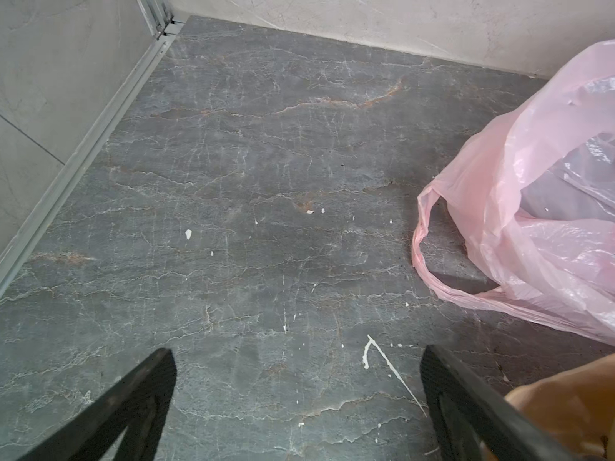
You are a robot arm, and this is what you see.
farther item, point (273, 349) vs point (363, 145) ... Point (363, 145).
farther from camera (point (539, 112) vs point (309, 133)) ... Point (309, 133).
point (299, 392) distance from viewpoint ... 22.2 centimeters.
